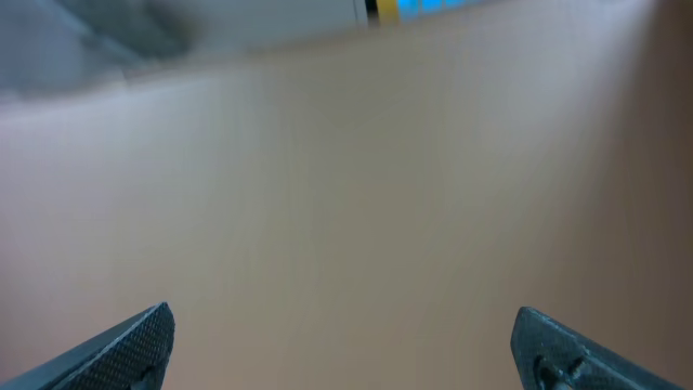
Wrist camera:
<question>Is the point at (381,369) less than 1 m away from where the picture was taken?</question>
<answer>yep</answer>
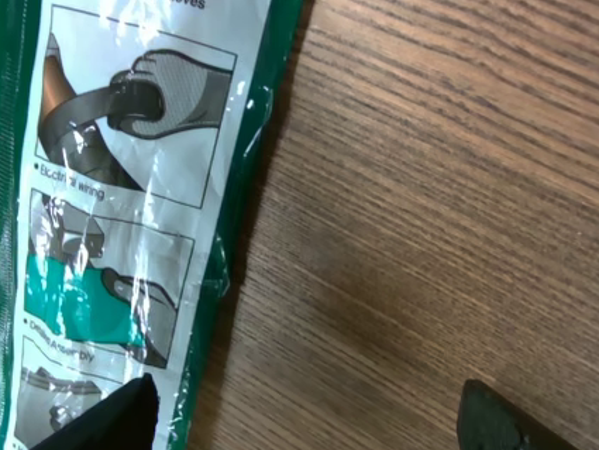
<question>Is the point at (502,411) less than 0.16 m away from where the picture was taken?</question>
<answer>yep</answer>
